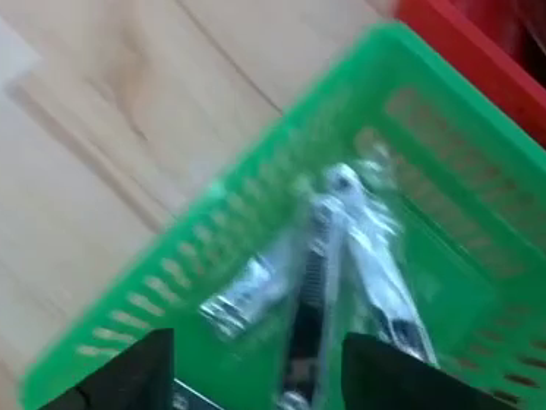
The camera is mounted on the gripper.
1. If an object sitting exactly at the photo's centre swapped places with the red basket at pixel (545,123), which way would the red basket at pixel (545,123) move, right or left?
left
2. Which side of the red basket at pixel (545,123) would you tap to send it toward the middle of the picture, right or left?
right
